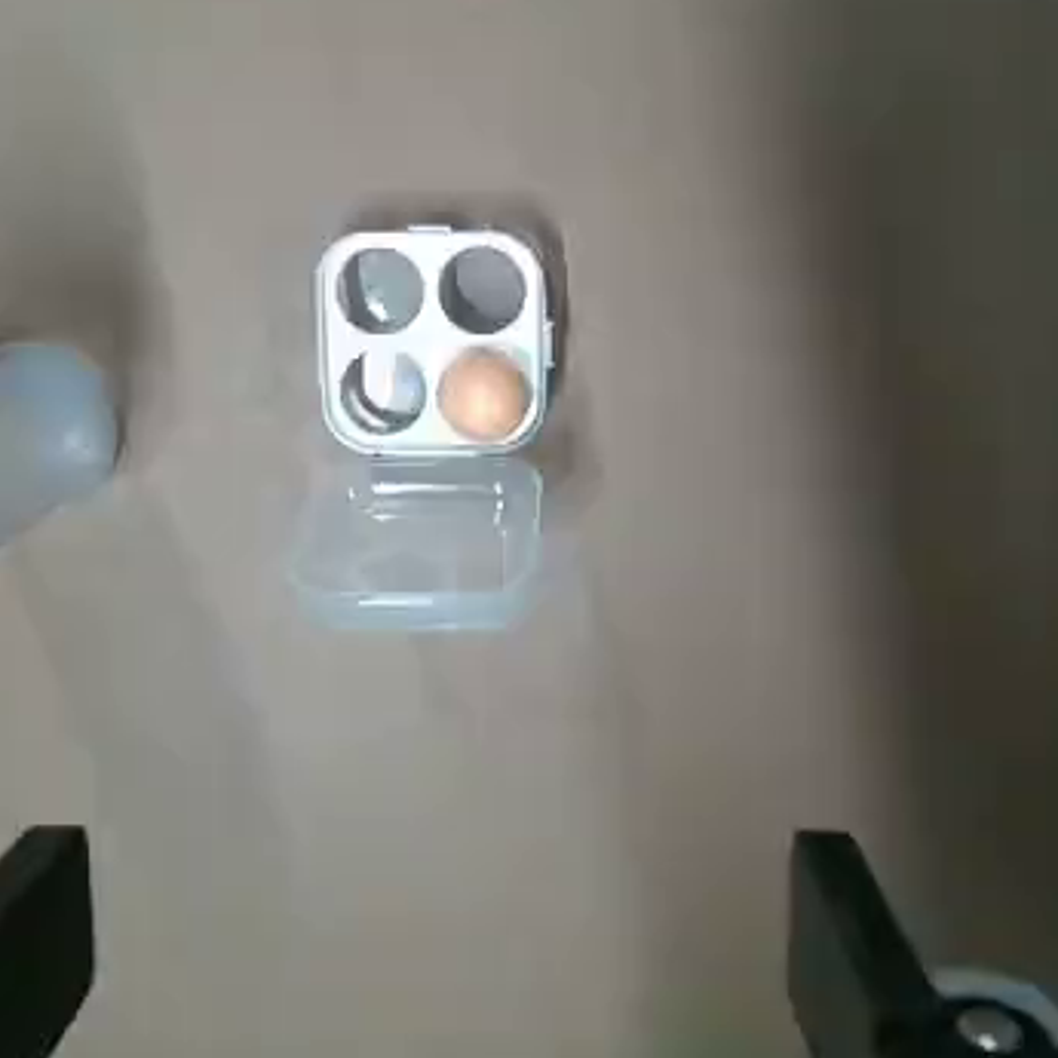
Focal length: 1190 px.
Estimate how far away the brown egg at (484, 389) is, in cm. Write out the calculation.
Physical size ≈ 4.2 cm
Opposite edges: (484, 351), (484, 443)
Size in the image = 443 - 351 = 92 px
Depth = focal length * physical size / size in the image = 1190 * 4.2 / 92 = 54.3 cm
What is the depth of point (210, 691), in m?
0.622
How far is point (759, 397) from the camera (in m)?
0.573
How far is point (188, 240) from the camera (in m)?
0.575
